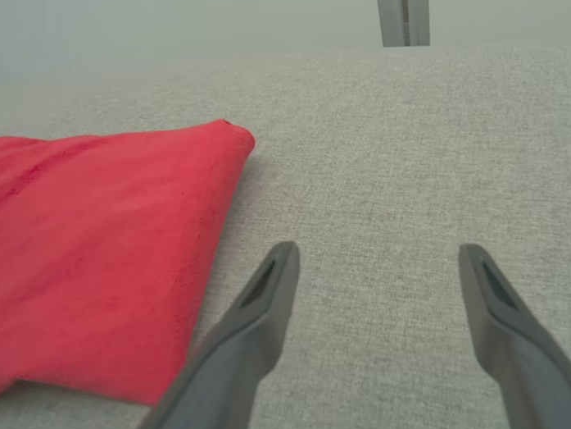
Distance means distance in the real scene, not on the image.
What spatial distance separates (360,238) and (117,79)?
37.3 centimetres

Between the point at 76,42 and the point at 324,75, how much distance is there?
720 mm

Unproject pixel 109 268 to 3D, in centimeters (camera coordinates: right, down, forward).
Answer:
(-6.9, 2.2, 17.4)

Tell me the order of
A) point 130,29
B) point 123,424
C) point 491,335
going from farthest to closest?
point 130,29, point 123,424, point 491,335

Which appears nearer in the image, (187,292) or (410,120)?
(187,292)

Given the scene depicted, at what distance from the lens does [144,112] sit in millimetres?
356

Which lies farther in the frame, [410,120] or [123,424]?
[410,120]

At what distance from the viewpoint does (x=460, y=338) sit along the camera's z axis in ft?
0.436

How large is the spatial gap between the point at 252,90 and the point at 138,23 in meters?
0.552

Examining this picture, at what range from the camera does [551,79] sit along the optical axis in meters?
0.238

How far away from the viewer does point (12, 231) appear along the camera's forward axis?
0.675ft

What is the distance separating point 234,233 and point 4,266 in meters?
0.096

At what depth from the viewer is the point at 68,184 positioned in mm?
214

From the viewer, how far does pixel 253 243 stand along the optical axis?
19.8 cm

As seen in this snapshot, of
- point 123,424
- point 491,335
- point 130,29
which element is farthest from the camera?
point 130,29

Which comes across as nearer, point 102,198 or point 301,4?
point 102,198

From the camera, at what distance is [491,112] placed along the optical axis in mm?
223

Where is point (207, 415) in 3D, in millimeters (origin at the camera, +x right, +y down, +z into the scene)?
(-12, 32, 67)

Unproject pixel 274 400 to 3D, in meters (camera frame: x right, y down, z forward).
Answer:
(-0.004, 0.064, 0.141)

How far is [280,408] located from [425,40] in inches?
24.48

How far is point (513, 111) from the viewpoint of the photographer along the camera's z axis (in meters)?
0.219

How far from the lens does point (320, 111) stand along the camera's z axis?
0.907 feet

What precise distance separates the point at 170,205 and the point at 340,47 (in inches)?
22.40
